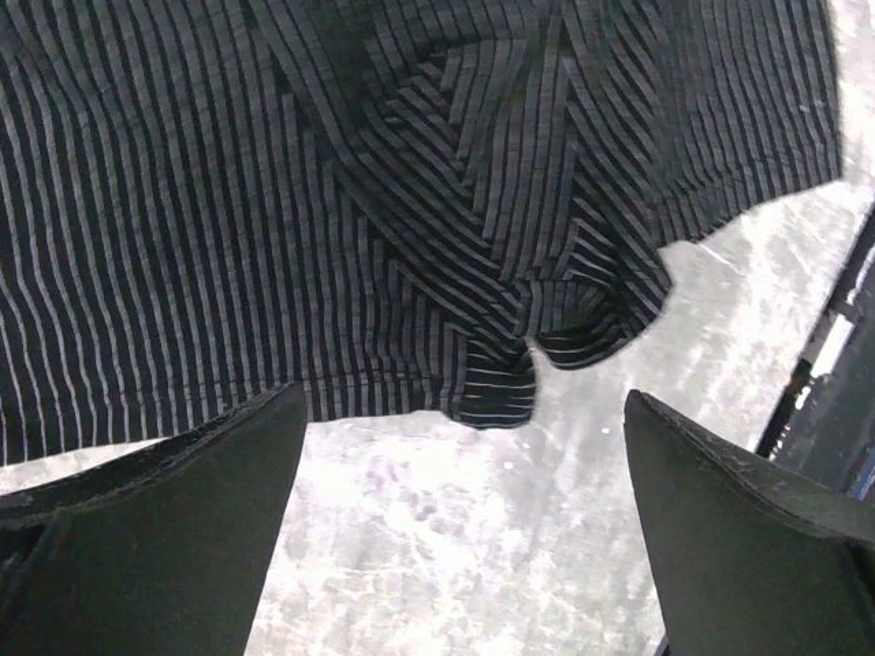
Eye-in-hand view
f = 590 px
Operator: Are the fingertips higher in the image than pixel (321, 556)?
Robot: Yes.
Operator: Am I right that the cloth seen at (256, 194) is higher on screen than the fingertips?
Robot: Yes.
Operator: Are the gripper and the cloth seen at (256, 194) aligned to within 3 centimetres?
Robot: No
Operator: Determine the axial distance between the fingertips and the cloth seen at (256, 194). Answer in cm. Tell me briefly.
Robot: It's 7 centimetres.
